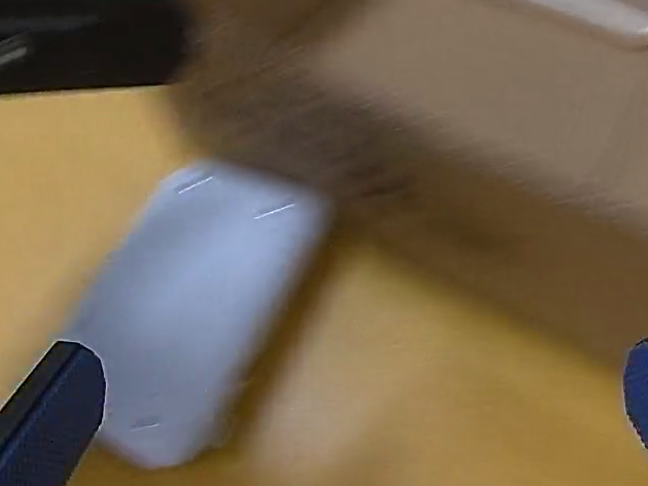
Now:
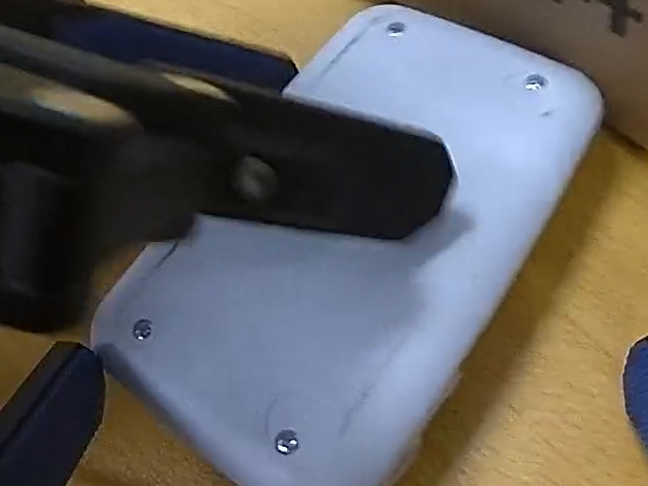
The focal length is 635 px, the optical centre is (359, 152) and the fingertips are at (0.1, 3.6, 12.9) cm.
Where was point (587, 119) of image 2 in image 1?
[320, 220]
